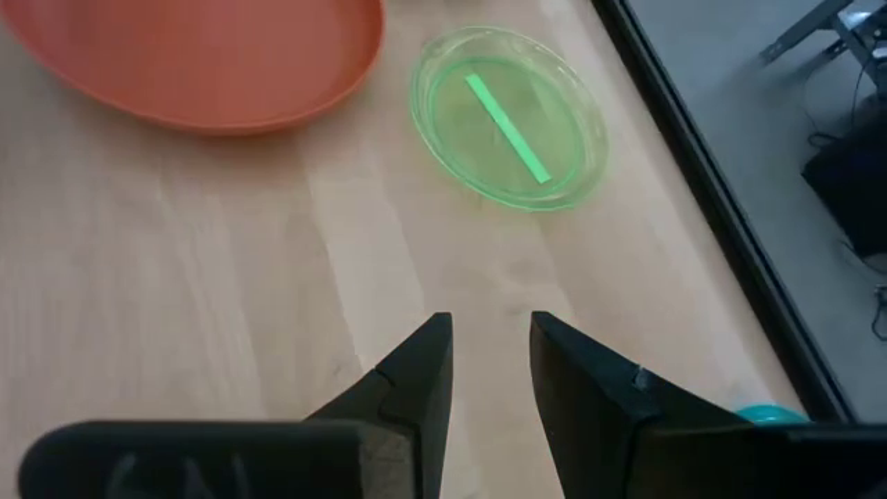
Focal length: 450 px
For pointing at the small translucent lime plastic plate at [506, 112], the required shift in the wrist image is up.
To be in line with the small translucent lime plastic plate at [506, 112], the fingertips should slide 3 centimetres to the right.
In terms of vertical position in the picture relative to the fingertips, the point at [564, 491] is further down.
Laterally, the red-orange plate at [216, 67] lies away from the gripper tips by 15 centimetres to the left.
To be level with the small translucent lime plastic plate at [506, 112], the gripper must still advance 25 centimetres.
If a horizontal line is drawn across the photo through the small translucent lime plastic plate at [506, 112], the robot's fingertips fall below it.
